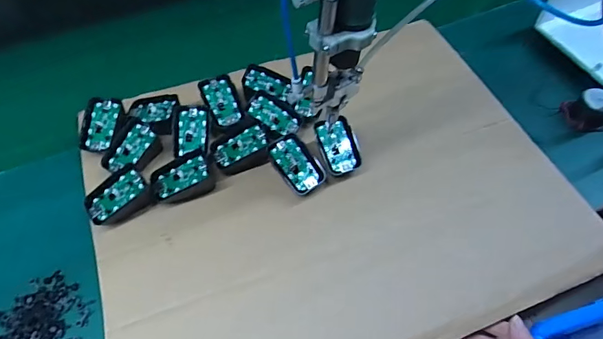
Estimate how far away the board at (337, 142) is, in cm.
48.2
